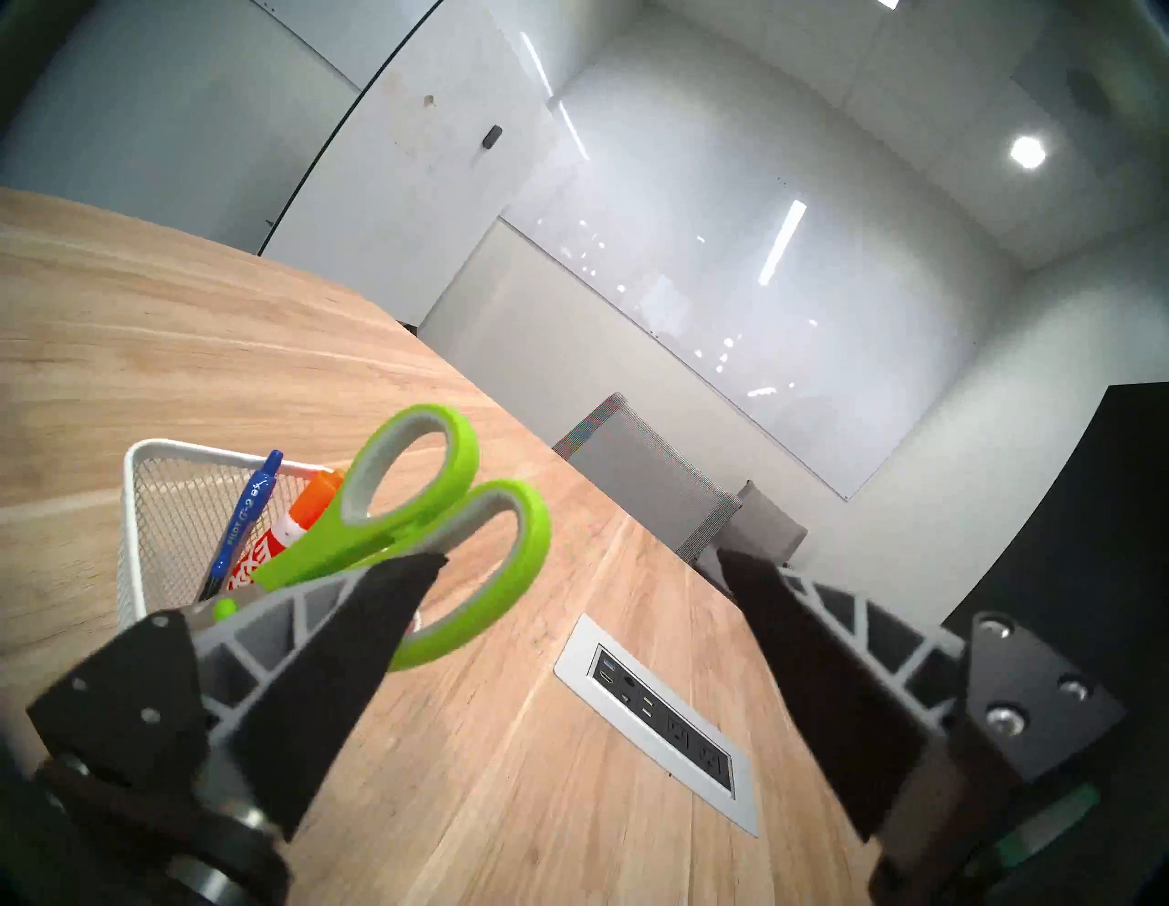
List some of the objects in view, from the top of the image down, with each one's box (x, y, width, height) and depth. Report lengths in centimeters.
- whiteboard: [261, 0, 295, 325]; 195.9 cm
- whiteboard: [504, 10, 510, 488]; 240.8 cm
- gray chair: [553, 393, 187, 169]; 118.3 cm
- green scissors: [181, 404, 370, 267]; 11.2 cm
- orange marker: [226, 470, 118, 120]; 18.4 cm
- gray chair: [694, 481, 113, 116]; 240.9 cm
- power outlet panel: [592, 645, 140, 146]; 41.8 cm

